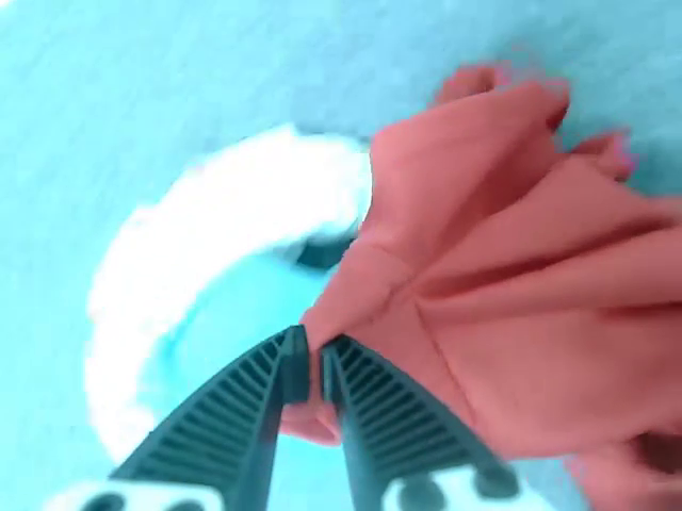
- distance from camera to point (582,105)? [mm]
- 264 millimeters
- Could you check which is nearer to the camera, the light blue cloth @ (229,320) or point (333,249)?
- The light blue cloth @ (229,320)
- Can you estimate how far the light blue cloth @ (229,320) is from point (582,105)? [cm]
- 22.2 centimeters
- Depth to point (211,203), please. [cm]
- 29.1 centimeters
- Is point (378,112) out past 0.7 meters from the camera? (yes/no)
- No
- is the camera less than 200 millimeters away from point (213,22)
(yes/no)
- No
